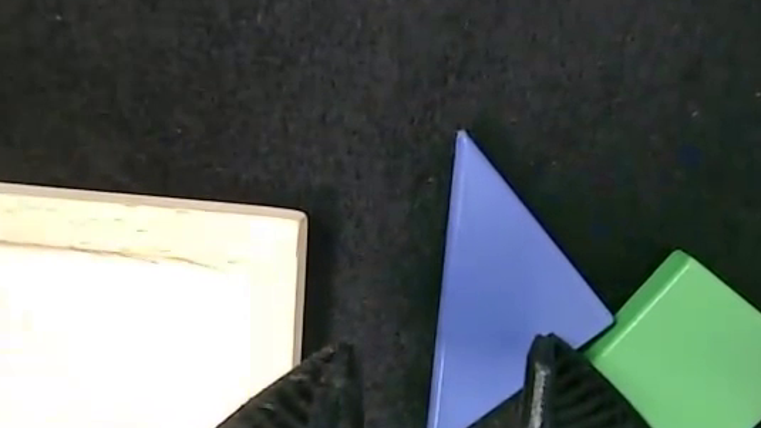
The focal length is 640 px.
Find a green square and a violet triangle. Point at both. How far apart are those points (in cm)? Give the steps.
Green square: pixel (703, 359), depth ≈ 12.7 cm
Violet triangle: pixel (502, 295), depth ≈ 12.5 cm
Gap in the image plane ≈ 4.2 cm
Depth gap = 12.7 − 12.5 = 0.2 cm
Total distance = √(gap in the image plane² + depth gap²) = √(4.2² + 0.2²) = 4.2 cm
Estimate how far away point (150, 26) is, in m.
0.122
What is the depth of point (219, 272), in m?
0.133
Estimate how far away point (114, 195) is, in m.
0.131
